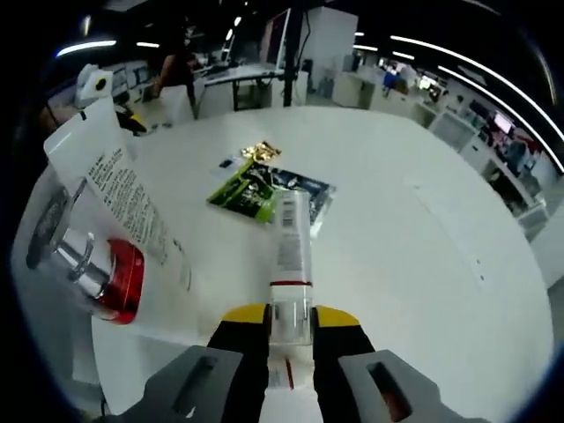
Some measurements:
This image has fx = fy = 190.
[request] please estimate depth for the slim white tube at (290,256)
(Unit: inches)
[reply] It's about 4.7 in away.
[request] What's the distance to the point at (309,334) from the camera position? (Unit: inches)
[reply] Maybe 3.7 in.
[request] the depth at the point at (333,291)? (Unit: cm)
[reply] 18.2 cm or so.
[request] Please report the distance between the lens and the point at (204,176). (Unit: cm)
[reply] The depth is 28.7 cm.
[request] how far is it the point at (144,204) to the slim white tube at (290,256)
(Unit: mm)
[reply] 100 mm or so.
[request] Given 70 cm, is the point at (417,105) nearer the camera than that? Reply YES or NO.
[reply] NO.
